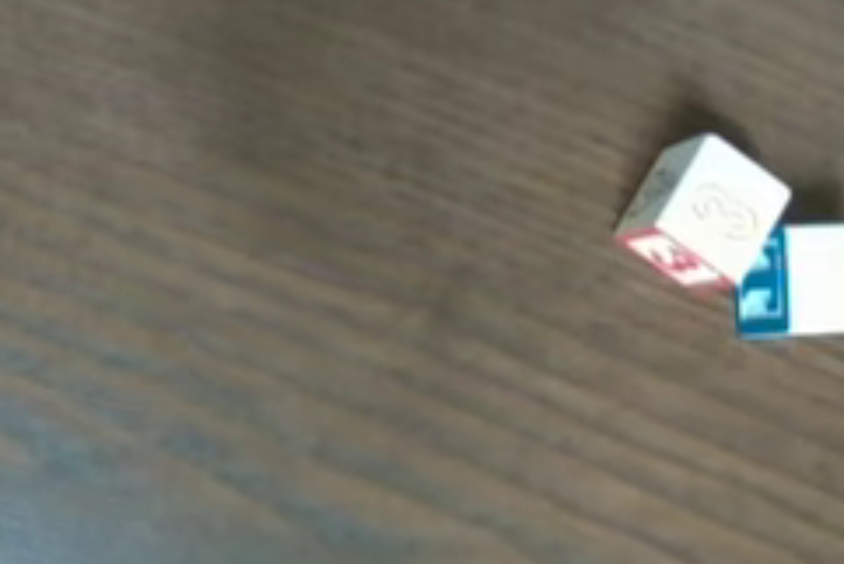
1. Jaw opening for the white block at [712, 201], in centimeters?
3.7 cm
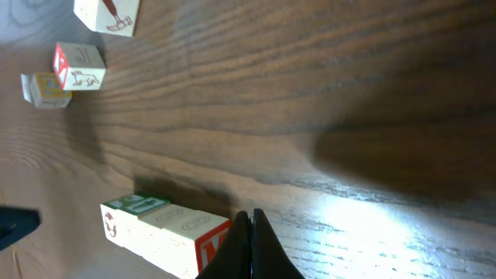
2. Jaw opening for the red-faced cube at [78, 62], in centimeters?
4.4 cm
